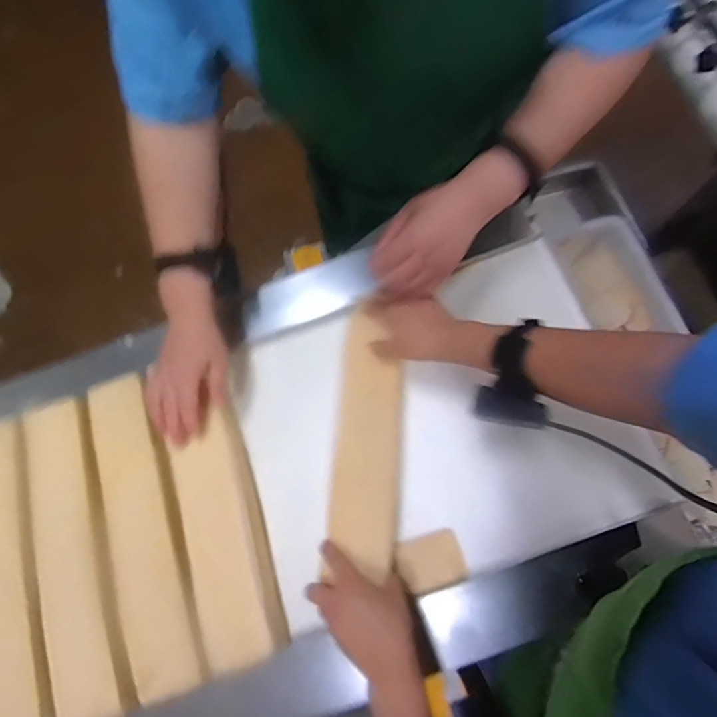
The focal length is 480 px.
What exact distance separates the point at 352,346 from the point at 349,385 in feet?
0.162

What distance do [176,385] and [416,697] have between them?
15.95 inches

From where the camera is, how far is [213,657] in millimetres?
519

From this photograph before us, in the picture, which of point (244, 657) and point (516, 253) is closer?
point (244, 657)

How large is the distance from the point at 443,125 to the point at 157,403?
455mm

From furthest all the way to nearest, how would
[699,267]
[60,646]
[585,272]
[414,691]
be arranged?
[699,267] → [585,272] → [60,646] → [414,691]

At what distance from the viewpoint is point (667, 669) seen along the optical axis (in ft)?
0.761

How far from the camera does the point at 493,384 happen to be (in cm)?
47.7

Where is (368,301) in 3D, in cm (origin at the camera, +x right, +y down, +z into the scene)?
(1.3, -7.3, 61.7)

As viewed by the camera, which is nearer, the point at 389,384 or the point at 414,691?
the point at 414,691

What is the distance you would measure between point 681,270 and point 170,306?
1.544 metres

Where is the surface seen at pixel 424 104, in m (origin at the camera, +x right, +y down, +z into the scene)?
(0.070, -0.270, 0.508)

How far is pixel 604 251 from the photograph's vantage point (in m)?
1.055

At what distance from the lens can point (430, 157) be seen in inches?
21.96

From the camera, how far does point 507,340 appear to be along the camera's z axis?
0.456 metres

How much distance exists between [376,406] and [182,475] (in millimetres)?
254

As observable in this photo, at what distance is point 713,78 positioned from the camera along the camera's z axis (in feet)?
2.369

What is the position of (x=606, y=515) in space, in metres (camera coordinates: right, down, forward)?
(0.287, 0.182, 0.554)

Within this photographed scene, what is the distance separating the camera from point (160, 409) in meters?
0.575

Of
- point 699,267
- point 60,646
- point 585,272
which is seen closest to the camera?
point 60,646

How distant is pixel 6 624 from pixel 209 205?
56.6 cm

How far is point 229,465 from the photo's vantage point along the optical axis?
60.3 cm

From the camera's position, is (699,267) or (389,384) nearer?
(389,384)
